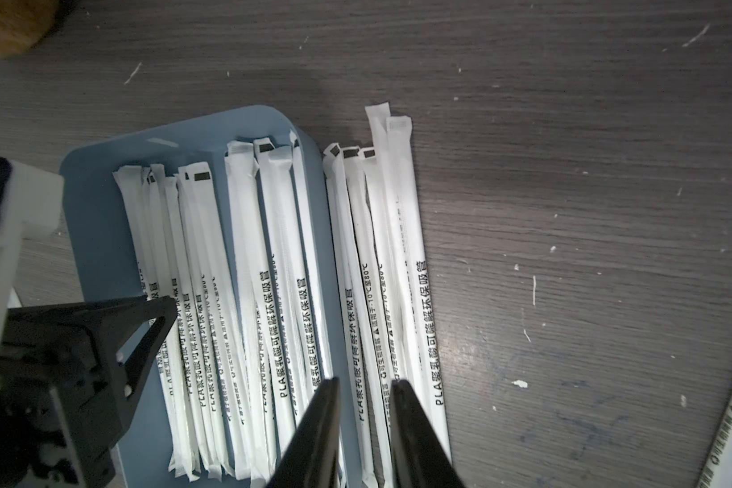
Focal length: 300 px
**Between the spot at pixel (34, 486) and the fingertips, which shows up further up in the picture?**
The fingertips are further up in the picture.

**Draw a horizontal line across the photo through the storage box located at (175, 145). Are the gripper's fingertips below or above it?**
The gripper's fingertips appear below the storage box located at (175, 145) in the photo.

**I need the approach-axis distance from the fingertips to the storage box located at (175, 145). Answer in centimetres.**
13.9 cm in the pointing direction.

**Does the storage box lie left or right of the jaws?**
My answer: left.

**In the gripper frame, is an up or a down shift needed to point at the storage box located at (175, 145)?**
Shift up.

